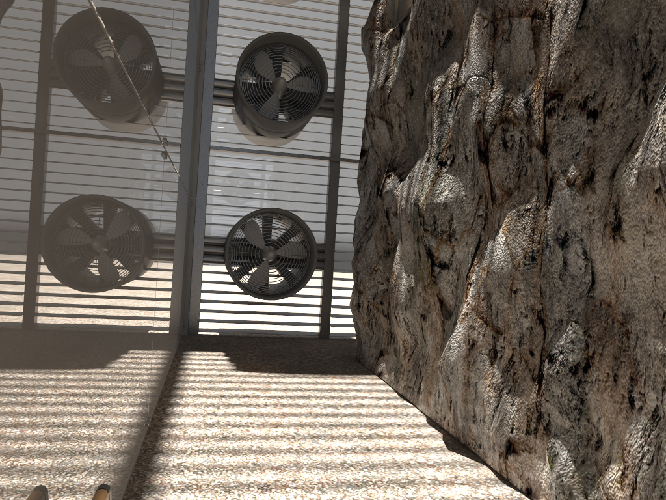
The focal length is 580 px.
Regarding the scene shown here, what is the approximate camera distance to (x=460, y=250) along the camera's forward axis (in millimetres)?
5744

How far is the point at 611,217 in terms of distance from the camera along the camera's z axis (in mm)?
3547

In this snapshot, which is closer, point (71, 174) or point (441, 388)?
point (71, 174)

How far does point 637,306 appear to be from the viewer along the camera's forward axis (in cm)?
340

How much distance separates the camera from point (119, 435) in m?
3.33

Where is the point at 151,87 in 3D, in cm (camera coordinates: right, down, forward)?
(-119, -106, 376)

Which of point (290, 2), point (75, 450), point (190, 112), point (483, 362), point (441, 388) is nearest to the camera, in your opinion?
point (75, 450)

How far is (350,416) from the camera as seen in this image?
20.1 ft

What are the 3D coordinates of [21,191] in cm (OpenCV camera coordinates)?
(-75, -14, 139)

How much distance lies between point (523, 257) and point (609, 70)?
1499 mm

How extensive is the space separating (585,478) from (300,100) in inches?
351

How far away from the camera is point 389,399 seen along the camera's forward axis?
22.9ft

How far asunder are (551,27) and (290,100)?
24.3 feet

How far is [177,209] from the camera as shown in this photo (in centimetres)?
700

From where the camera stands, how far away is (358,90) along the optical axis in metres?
11.6

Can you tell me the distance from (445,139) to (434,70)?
3.66 feet

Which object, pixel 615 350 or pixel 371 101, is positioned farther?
pixel 371 101

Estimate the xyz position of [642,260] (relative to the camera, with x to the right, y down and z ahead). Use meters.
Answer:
(1.79, 0.06, 3.32)

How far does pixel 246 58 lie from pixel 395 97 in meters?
3.56

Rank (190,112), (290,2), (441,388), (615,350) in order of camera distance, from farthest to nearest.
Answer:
(290,2) → (190,112) → (441,388) → (615,350)

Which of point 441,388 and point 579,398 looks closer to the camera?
point 579,398

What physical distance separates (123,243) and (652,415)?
3052mm

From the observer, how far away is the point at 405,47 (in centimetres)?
756
